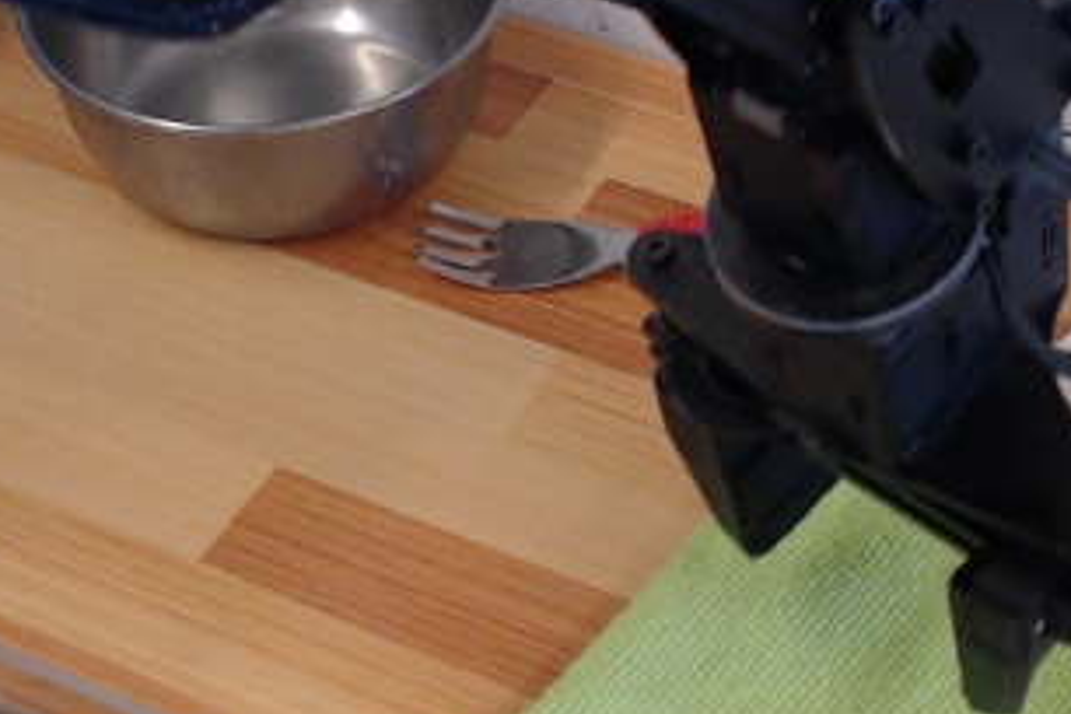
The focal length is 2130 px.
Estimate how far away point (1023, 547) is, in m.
0.329
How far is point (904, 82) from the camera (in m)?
0.252
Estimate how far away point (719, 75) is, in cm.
27.4
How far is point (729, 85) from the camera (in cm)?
27.3
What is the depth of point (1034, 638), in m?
0.334
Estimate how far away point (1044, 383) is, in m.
0.332
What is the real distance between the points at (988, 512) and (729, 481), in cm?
6.7
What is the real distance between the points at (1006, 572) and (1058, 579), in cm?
0.8
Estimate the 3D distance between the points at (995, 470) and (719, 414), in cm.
5.6
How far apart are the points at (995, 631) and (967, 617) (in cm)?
0.6
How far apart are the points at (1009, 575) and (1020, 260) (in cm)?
4.9
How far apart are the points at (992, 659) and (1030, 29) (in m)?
0.118
